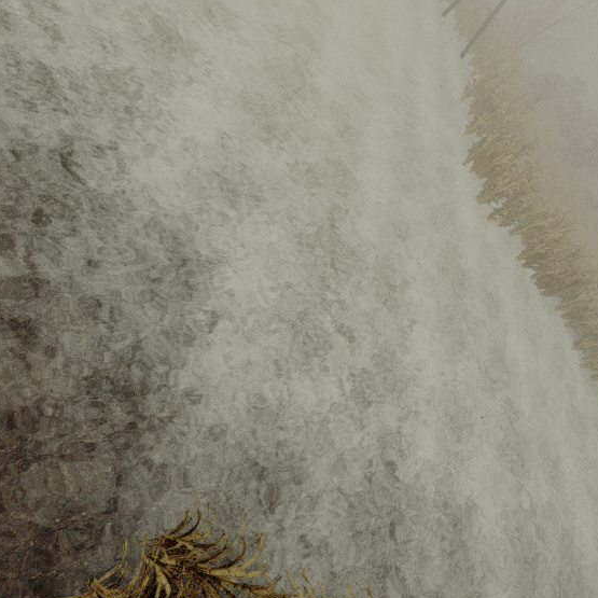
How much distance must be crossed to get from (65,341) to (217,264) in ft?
8.09

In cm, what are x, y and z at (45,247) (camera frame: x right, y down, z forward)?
(-323, -66, 446)

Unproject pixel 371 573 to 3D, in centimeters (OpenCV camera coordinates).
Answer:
(114, 430, 536)

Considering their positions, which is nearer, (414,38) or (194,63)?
(194,63)

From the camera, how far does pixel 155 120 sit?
20.6 feet

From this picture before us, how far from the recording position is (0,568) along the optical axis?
322 centimetres

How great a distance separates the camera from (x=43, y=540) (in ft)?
11.3

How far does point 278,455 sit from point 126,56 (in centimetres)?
753

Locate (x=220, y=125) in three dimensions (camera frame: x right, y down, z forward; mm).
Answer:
(-1630, -3611, 7218)

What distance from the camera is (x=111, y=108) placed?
5.83 m

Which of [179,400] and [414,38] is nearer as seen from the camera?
[179,400]

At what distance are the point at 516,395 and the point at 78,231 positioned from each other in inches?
455

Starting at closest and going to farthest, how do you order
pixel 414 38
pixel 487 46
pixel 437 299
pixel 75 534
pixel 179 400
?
pixel 75 534 < pixel 179 400 < pixel 437 299 < pixel 414 38 < pixel 487 46

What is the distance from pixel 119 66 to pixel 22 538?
23.4ft

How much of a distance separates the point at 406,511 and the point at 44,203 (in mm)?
7592

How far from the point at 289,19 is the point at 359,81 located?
2.91m

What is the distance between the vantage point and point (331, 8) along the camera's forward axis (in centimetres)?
1308

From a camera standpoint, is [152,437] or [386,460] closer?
[152,437]

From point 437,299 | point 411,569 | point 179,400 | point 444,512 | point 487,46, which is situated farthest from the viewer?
point 487,46

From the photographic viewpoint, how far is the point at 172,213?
5757 mm

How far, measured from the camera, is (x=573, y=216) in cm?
2087

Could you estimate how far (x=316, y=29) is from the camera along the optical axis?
11620 mm

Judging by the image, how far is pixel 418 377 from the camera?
7889 millimetres
